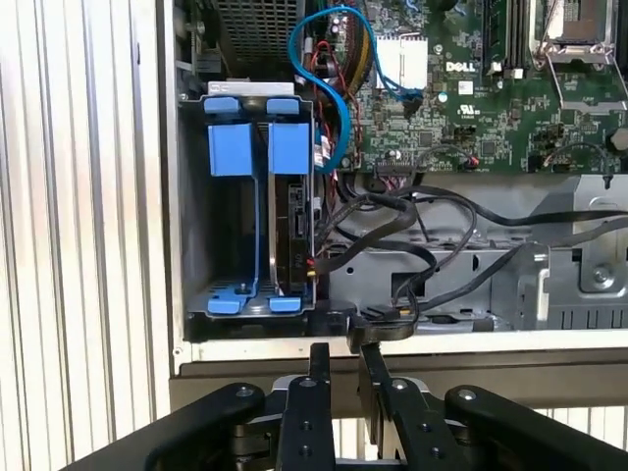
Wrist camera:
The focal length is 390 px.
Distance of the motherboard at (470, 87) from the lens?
13 inches
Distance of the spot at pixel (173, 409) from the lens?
8 inches
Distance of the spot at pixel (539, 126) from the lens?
14 inches
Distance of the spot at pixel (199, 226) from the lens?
10 inches
